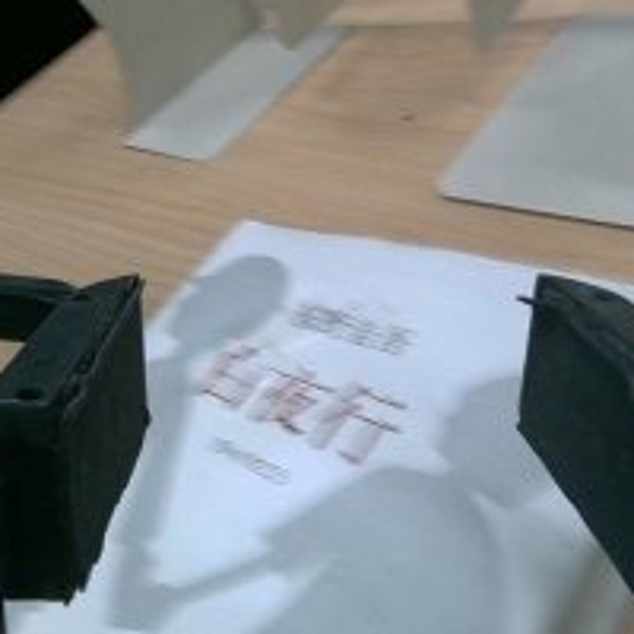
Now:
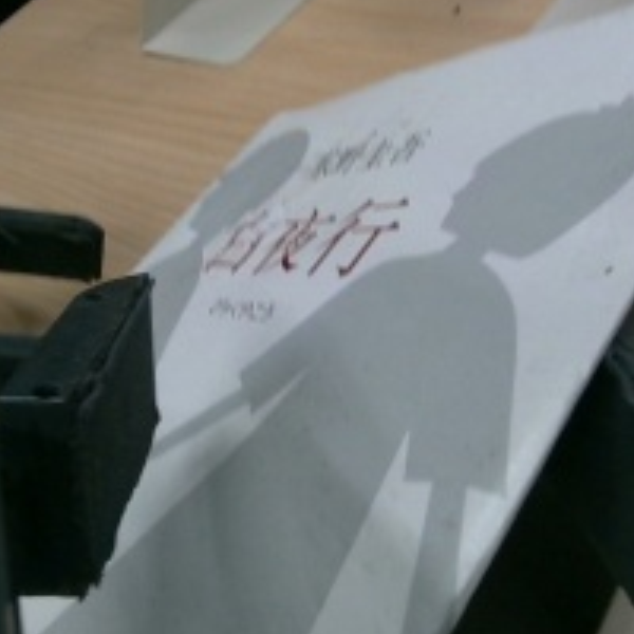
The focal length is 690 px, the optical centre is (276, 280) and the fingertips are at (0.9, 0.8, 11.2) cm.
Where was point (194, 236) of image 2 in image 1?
[177, 345]
